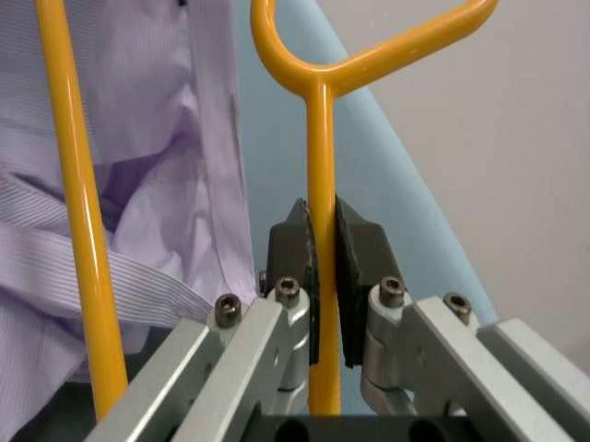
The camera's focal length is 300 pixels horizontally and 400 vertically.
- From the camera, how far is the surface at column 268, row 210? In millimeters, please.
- That's 504 mm.
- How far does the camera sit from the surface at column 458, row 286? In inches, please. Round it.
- It's about 18 in away.
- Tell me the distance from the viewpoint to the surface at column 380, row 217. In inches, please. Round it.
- Approximately 18 in.
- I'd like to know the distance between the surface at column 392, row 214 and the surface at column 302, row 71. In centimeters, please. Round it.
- The distance is about 38 cm.
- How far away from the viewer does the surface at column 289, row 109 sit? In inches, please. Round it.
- About 20 in from the camera.
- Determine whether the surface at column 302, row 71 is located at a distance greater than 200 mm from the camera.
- nope
